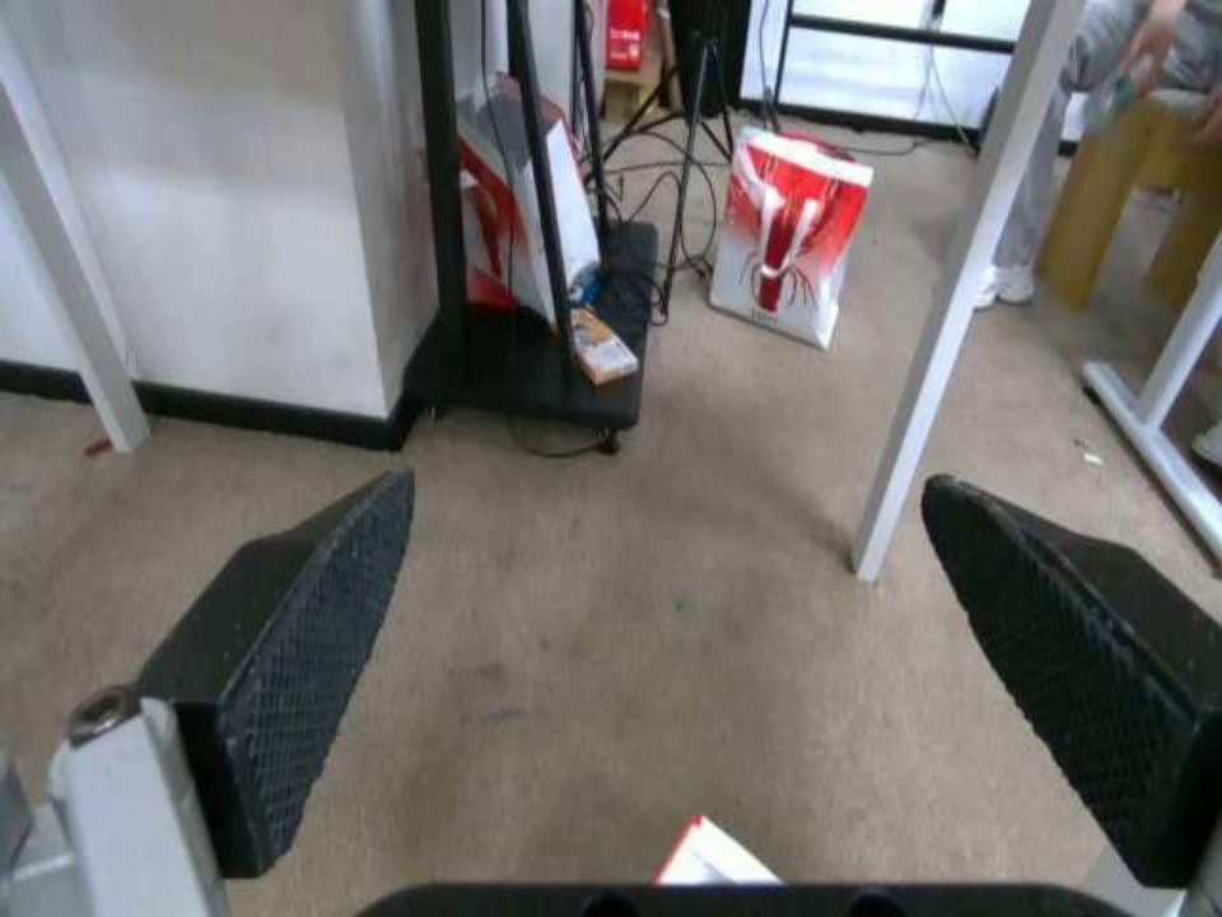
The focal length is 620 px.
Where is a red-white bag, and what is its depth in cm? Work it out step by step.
Pixel: (796, 201)
Edges: (725, 220), (847, 251)
Size in pixels = √((847 − 725)² + (251 − 220)²) = 126 px
Actual size ≈ 26.4 cm
Depth = focal length × actual size ÷ size in pixels = 620 × 26.4 ÷ 126 = 129.9 cm
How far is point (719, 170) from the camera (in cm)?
206.5
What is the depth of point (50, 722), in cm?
71.0
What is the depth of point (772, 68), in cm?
251.9
